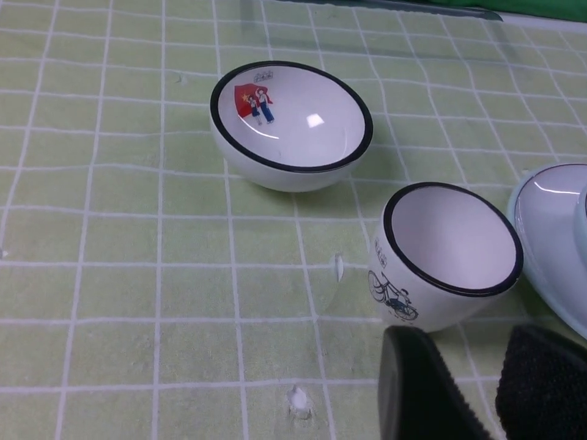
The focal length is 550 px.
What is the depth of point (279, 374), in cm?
31.3
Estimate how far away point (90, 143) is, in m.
0.40
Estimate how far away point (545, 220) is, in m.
0.39
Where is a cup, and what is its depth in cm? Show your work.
Location: (444, 263)
Endpoints: (432, 331), (459, 187)
Span in pixels = √((459 − 432)² + (331 − 187)²) = 147 px
Physical span ≈ 8.4 cm
Distance = focal length × physical span ÷ span in pixels = 550 × 8.4 ÷ 147 = 31.4 cm
